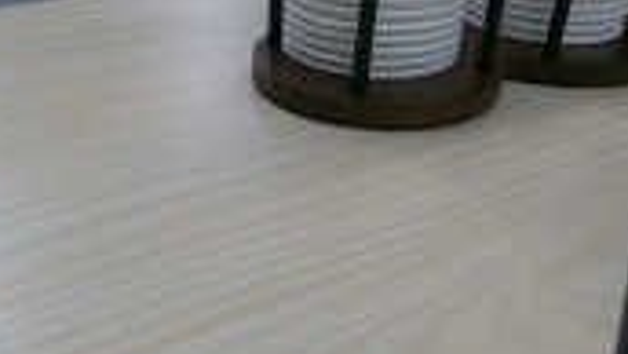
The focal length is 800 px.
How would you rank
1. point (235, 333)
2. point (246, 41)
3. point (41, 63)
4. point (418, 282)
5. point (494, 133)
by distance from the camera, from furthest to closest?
point (246, 41)
point (41, 63)
point (494, 133)
point (418, 282)
point (235, 333)

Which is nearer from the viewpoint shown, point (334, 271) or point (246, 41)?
point (334, 271)

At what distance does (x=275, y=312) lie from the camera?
0.686 feet

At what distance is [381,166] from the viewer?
0.942ft

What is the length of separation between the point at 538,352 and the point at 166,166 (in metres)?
0.14

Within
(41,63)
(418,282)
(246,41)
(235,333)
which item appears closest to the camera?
(235,333)

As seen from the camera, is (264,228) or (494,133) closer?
(264,228)

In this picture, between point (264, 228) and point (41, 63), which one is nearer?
point (264, 228)

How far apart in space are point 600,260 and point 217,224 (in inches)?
4.47

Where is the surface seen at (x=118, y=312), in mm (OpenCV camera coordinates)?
(-51, 36, 203)

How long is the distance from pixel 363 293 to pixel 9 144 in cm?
14.7

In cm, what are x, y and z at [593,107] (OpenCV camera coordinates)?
(11.4, -2.8, 34.6)

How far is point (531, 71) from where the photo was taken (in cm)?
36.3

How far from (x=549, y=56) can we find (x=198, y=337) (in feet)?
0.75

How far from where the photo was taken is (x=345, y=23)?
1.039 feet

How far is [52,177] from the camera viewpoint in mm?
262

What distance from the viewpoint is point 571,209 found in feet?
0.88

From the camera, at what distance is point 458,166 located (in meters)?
0.29

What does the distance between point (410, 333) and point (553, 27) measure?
199 mm

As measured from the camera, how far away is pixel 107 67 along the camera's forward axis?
1.163 ft

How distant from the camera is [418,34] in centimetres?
32.0

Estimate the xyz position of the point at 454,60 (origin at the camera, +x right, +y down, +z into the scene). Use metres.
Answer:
(0.057, -0.049, 0.344)

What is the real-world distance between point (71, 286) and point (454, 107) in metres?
0.17
